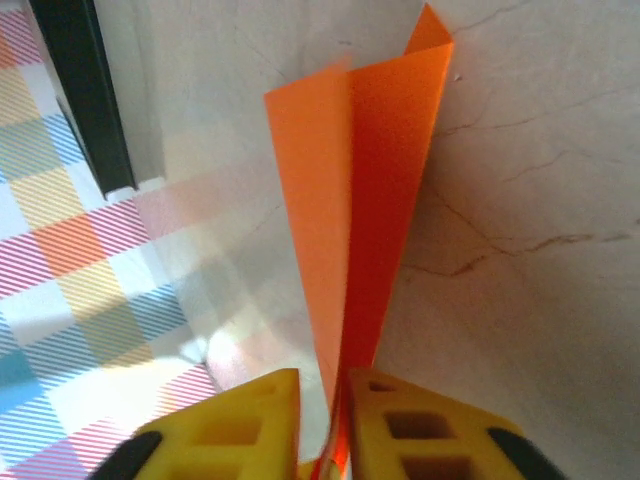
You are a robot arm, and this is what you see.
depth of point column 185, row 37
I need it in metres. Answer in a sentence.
The distance between the lens and point column 185, row 37 is 0.178 metres.
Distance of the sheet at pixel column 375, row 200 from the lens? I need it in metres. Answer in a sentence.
The camera's distance to the sheet at pixel column 375, row 200 comes out to 0.090 metres.
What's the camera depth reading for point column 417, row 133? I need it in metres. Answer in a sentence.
From where the picture was taken, point column 417, row 133 is about 0.081 metres away.
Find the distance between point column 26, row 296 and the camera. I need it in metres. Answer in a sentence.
Relative to the camera, point column 26, row 296 sits at a depth of 0.648 metres.
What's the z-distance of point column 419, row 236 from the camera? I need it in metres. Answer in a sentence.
The scene depth at point column 419, row 236 is 0.100 metres.
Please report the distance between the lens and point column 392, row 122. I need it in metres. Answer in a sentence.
The image puts point column 392, row 122 at a depth of 0.080 metres.
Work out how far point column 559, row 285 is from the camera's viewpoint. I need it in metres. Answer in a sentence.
The image puts point column 559, row 285 at a depth of 0.074 metres.
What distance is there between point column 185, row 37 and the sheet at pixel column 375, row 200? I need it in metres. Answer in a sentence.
A straight line from point column 185, row 37 to the sheet at pixel column 375, row 200 would be 0.142 metres long.
